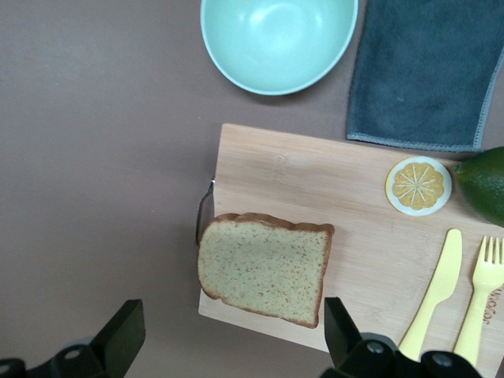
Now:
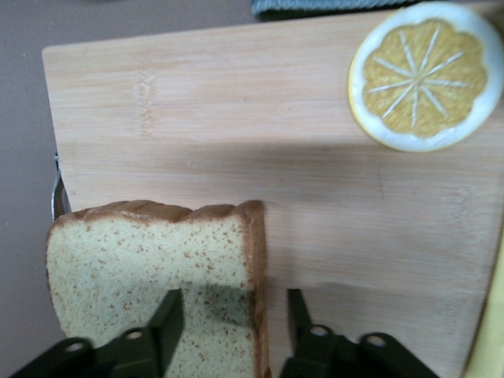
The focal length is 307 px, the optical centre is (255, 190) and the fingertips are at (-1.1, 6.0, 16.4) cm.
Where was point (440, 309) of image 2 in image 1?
[408, 287]
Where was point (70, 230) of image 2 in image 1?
[223, 225]
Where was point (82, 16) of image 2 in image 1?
[247, 109]
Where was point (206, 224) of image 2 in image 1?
[307, 233]
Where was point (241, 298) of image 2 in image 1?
[316, 271]
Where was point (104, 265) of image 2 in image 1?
[241, 246]
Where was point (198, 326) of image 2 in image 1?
[289, 283]
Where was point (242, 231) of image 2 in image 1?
[326, 239]
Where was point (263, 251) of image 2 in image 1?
[330, 249]
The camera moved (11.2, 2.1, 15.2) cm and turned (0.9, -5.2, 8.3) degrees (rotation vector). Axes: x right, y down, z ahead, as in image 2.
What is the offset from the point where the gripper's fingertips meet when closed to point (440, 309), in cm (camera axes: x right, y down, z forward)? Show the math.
Same point in image 1: (408, 287)
Lens distortion: small
Without the rotation = (408, 287) rotated by (-0.9, 5.2, -8.3) degrees = (459, 271)
Disparity in y = 271 - 309 = -38 px
Pixels from centre = 271 - 190 = 81 px
Depth = (focal length * move down - pixels from centre * move ahead) / disparity = (307 * 2.1 - 81 * 15.2) / (-38) = (644.7 - 1231.2) / (-38) = -586.5 / (-38) = 15.4 cm
Right of the camera = (x - centre x) * depth / focal length = (440 - 255) * 15.4 / 307 = 9.3 cm
Down from the camera = (y - centre y) * depth / focal length = (309 - 190) * 15.4 / 307 = 6.0 cm
From the fingertips = (right, down, depth) - fingertips = (9.3, 6.0, 15.4) - (-1.1, 6.0, 16.4) = (10.4, 0.0, -1.0) cm
Between the fingers? no
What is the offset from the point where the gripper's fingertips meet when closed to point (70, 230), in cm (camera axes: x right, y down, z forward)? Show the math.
Same point in image 1: (223, 225)
Lens distortion: small
Without the rotation = (223, 225) rotated by (-0.9, 5.2, -8.3) degrees = (257, 232)
Disparity in x = 257 - 70 = 187 px
Pixels from centre = 257 - 255 = 2 px
Depth = (focal length * move right - pixels from centre * move ahead) / disparity = (307 * 11.2 - 2 * 15.2) / 187 = (3438.4 - 30.4) / 187 = 3408 / 187 = 18.2 cm
Right of the camera = (x - centre x) * depth / focal length = (70 - 255) * 18.2 / 307 = -11.0 cm
Down from the camera = (y - centre y) * depth / focal length = (230 - 190) * 18.2 / 307 = 2.4 cm
From the fingertips = (right, down, depth) - fingertips = (-11.0, 2.4, 18.2) - (-1.1, 6.0, 16.4) = (-9.9, -3.6, 1.8) cm
Between the fingers? no
